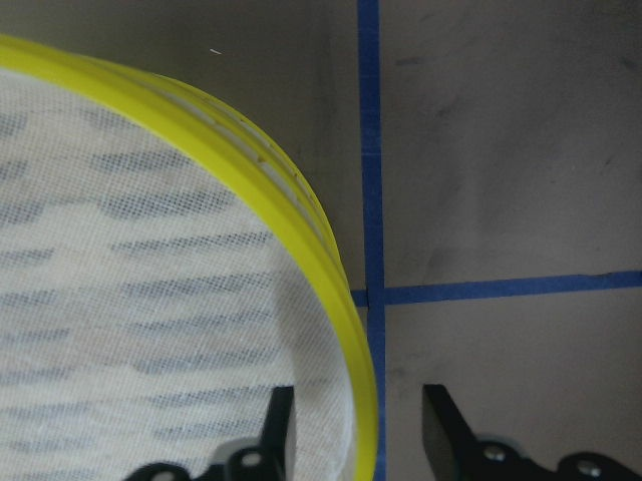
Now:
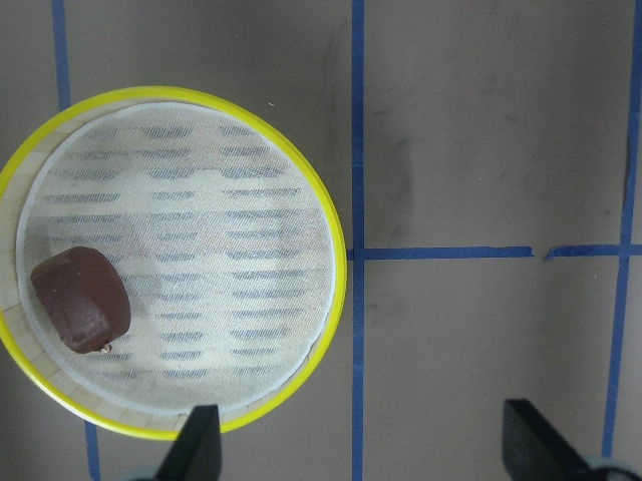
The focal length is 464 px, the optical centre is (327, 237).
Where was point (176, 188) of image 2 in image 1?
[10, 245]
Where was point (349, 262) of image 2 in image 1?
[361, 310]
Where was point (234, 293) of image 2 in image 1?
[156, 433]
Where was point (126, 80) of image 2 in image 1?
out of view
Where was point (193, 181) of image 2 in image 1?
[44, 230]
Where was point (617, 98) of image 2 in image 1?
out of view
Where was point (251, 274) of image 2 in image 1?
[186, 398]
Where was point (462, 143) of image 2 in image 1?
[547, 110]
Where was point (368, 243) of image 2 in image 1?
[391, 278]
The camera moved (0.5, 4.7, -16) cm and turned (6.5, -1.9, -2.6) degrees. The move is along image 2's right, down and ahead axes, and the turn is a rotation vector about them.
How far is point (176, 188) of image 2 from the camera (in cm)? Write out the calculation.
Same point in image 1: (10, 245)
Lens distortion: small
Without the rotation = (10, 245) rotated by (-6.5, 1.9, 2.6) degrees = (29, 283)
Parallax in x = 29 - 176 = -147 px
Pixels from centre = 29 - 327 = -298 px
Depth = (focal length × move right - pixels from centre × move ahead) / parallax = (464 × 0.5 - (-298) × (-16)) / (-147) = (232 - 4768) / (-147) = -4536 / (-147) = 30.9 cm
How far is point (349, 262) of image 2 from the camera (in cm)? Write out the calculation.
Same point in image 1: (361, 310)
Lens distortion: small
Without the rotation = (361, 310) rotated by (-6.5, 1.9, 2.6) degrees = (373, 367)
Parallax in y = 367 - 262 = 105 px
Pixels from centre = 367 - 237 = 130 px
Depth = (focal length × move down - pixels from centre × move ahead) / parallax = (464 × 4.7 - 130 × (-16)) / 105 = (2180.8 - (-2080)) / 105 = 4260.8 / 105 = 40.6 cm
